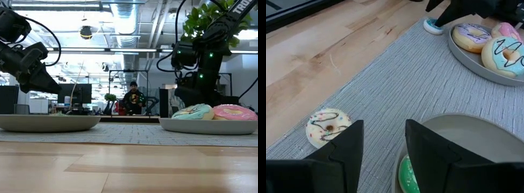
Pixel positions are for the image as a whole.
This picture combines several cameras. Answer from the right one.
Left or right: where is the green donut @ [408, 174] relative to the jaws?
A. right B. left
A.
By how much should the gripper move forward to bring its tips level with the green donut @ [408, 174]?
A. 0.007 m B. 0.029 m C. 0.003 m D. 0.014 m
B.
